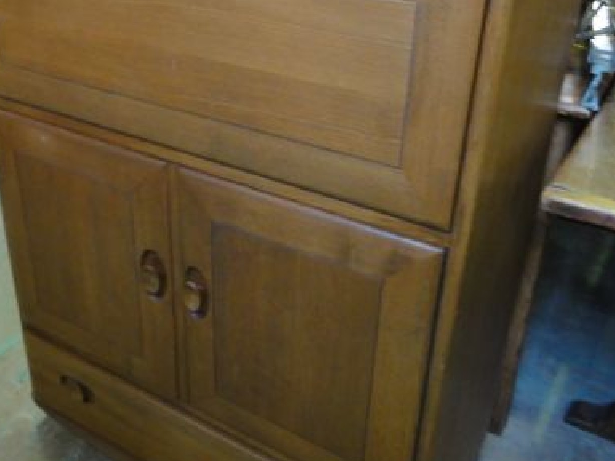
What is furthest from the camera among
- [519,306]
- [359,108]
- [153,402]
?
[519,306]

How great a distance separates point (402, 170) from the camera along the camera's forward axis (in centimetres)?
76

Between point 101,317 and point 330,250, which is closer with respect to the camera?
point 330,250

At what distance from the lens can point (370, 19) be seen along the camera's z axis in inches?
27.4

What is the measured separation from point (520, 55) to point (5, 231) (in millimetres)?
898

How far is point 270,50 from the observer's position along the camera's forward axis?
77 centimetres

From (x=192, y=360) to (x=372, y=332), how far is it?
0.32 m

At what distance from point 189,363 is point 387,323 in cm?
36

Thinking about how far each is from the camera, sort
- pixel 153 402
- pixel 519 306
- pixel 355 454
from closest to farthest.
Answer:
pixel 355 454, pixel 153 402, pixel 519 306

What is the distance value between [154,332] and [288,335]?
248mm

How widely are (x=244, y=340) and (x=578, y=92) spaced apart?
2.63 feet

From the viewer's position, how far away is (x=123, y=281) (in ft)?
3.54

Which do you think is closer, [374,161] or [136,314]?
[374,161]

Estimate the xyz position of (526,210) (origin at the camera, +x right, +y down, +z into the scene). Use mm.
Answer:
(326, -31, 1114)

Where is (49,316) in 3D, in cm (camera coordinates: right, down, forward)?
(-45, 15, 123)

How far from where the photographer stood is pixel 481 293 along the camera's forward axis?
3.14 feet

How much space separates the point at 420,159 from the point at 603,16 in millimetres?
818

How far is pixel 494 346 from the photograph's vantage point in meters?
1.21

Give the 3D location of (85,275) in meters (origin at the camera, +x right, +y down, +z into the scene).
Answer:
(-0.35, 0.07, 1.12)

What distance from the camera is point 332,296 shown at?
885mm

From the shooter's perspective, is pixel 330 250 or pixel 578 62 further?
pixel 578 62

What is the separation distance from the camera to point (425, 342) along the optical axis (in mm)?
854

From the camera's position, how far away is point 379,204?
2.60 feet
